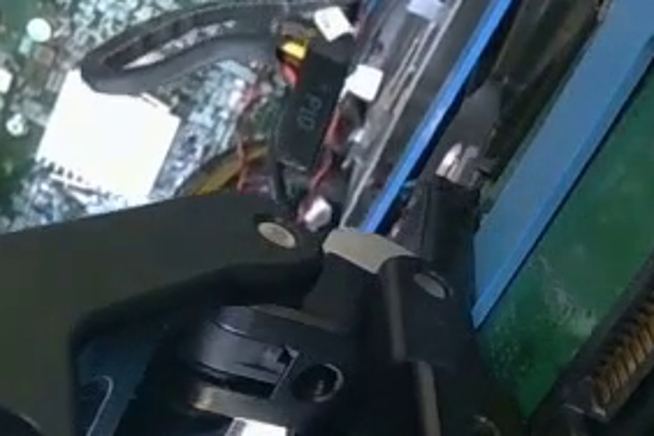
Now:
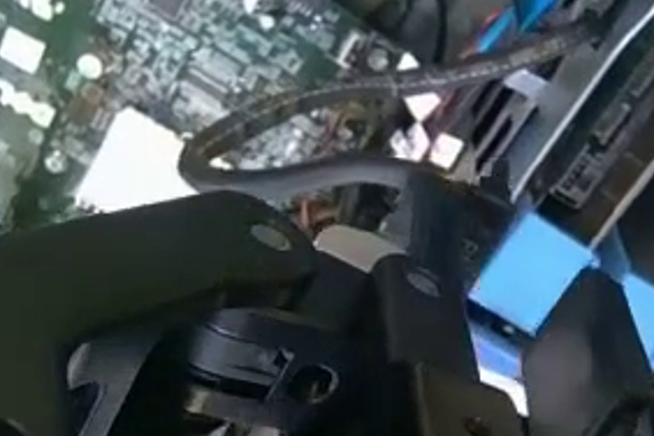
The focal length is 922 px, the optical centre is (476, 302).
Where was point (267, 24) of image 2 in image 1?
out of view
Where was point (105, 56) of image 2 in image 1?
[53, 20]
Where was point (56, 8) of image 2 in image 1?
out of view
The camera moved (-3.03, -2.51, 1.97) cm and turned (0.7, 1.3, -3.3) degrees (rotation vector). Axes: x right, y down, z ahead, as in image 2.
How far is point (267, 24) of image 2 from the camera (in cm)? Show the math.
Match in image 1: out of view, so can't triangulate
Depth by eye ≈ 32.3 cm
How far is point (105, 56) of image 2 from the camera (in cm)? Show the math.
Match in image 1: (53, 20)
Lens distortion: small
With the camera's turn undone = (53, 20) rotated by (-0.7, -1.3, 3.3) degrees = (46, 5)
Parallax in x = 46 - 105 = -59 px
Pixels from centre = 46 - 476 = -430 px
Depth = (focal length * move right - pixels from centre * move ahead) / parallax = (922 * (-3.03) - (-430) * 1.97) / (-59) = (-2793.66 - (-847.1)) / (-59) = -1946.56 / (-59) = 33.0 cm
